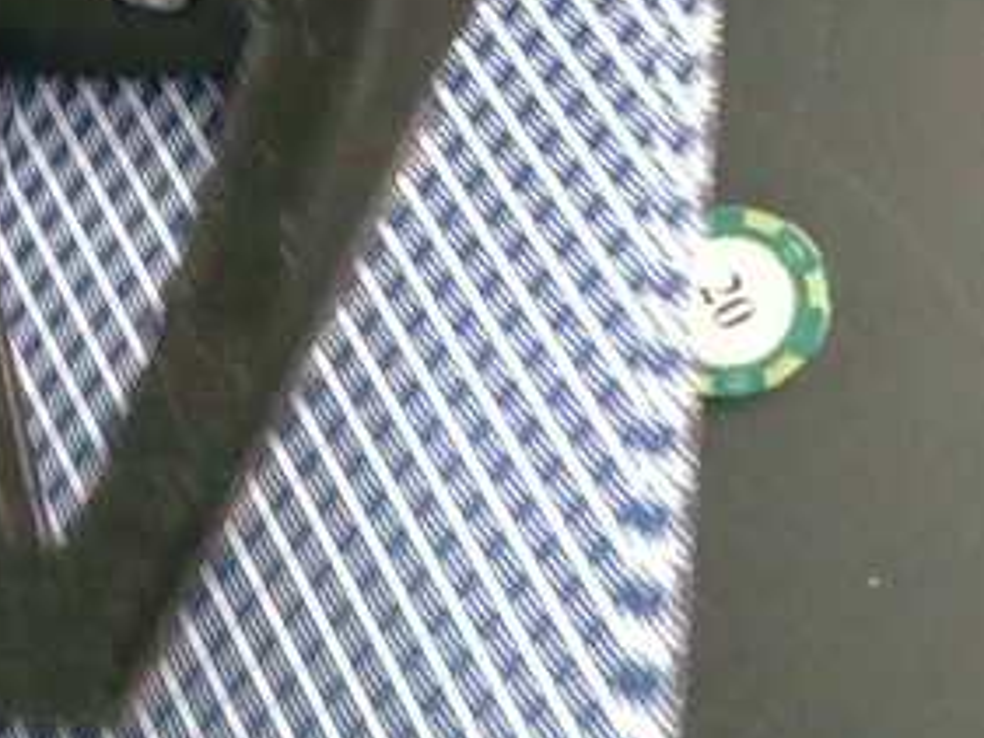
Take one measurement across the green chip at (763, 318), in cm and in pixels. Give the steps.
Real size ≈ 3.7 cm
Edge pixels: (763, 215), (763, 389)
Size in pixels = 389 − 215 = 174 px
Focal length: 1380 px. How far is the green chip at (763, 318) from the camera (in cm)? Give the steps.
Distance = focal length × real size ÷ size in pixels = 1380 × 3.7 ÷ 174 = 29.3 cm
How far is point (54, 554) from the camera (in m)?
0.117
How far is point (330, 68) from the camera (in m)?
0.108
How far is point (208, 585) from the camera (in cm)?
11.8
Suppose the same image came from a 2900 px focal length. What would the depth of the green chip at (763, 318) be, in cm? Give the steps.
Distance = focal length × real size ÷ size in pixels = 2900 × 3.7 ÷ 174 = 61.7 cm
